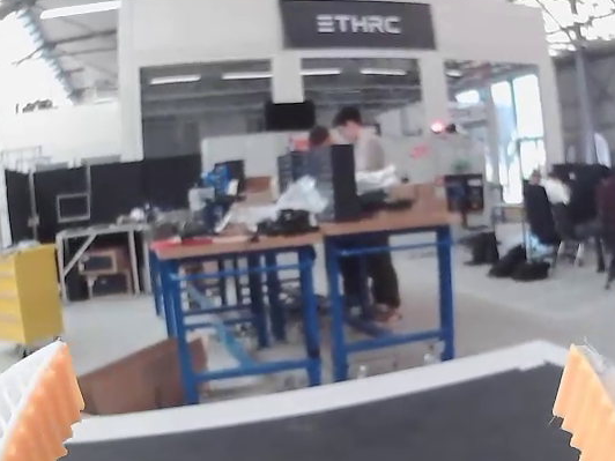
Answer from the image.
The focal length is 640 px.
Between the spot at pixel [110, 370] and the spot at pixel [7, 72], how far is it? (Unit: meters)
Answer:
5.962 meters
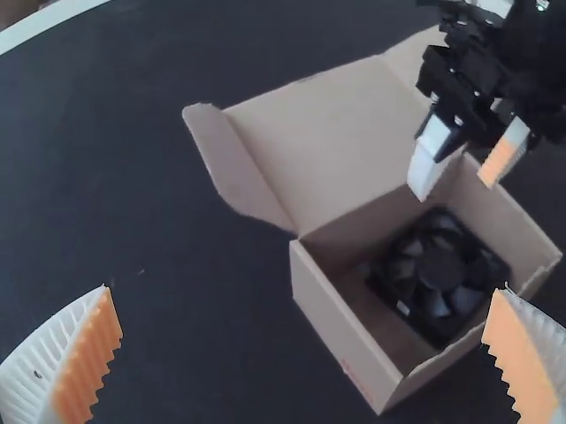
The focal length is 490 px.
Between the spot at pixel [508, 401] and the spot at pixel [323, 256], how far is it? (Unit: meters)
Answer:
0.202 meters
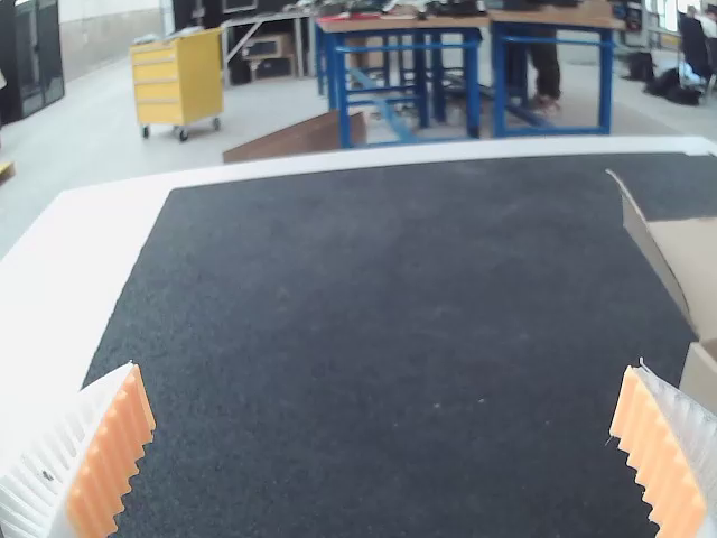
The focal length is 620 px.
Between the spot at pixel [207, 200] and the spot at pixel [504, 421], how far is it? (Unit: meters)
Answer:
0.492 meters
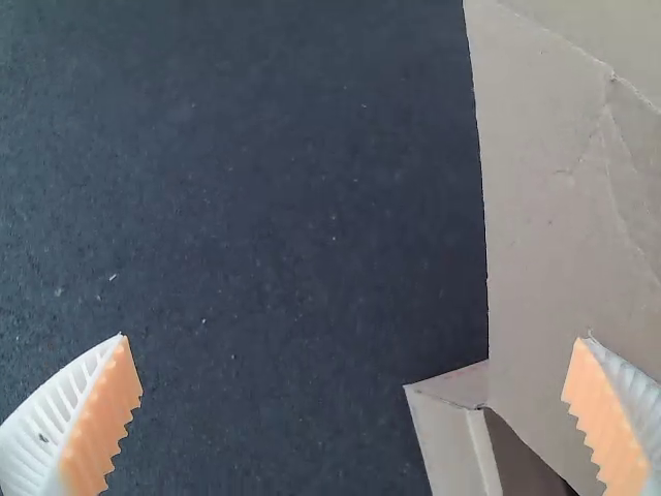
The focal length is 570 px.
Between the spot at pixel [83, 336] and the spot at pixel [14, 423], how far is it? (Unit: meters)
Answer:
0.177 meters
